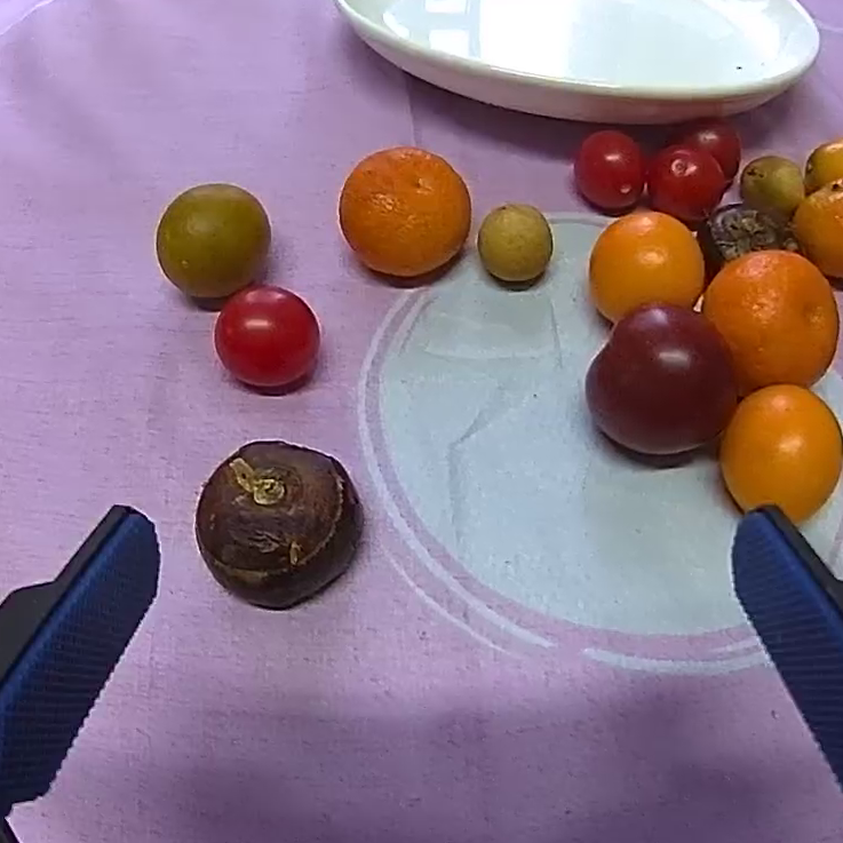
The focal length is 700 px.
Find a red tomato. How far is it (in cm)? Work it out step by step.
Location: (267, 336)
Edges: (214, 338), (319, 338)
Apparent size = 319 - 214 = 105 px
Real size ~ 3.1 cm
Distance = focal length * real size / apparent size = 700 * 3.1 / 105 = 20.7 cm
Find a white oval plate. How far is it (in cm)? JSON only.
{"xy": [553, 16], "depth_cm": 36.1}
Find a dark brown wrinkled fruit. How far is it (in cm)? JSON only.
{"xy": [279, 513], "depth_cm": 15.8}
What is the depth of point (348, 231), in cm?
22.6
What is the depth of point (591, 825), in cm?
12.6
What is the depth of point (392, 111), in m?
0.301
